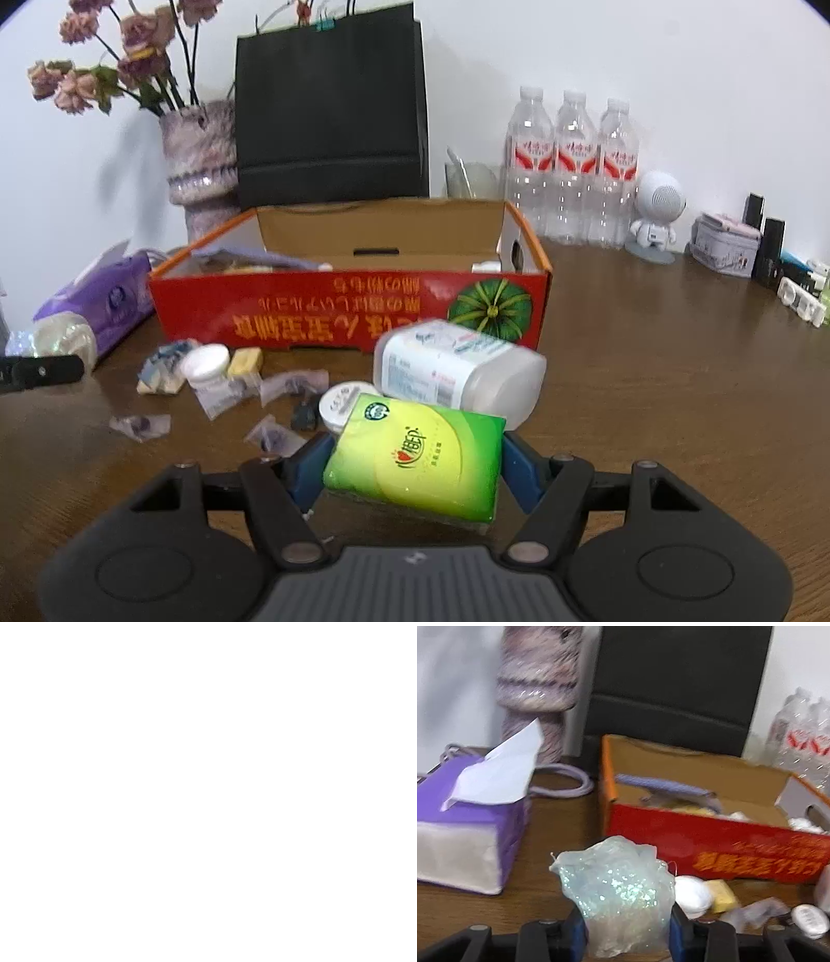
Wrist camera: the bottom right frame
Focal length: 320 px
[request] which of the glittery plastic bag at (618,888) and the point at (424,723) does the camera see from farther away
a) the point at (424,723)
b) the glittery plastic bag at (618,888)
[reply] a)
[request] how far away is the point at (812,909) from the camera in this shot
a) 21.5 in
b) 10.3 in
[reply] b)
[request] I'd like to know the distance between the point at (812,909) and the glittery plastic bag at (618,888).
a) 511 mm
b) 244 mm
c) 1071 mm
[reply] b)
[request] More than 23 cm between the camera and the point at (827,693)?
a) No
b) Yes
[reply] b)
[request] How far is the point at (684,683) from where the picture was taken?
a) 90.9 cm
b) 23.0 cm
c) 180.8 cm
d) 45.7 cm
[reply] d)
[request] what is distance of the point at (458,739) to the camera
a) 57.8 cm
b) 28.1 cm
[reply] a)
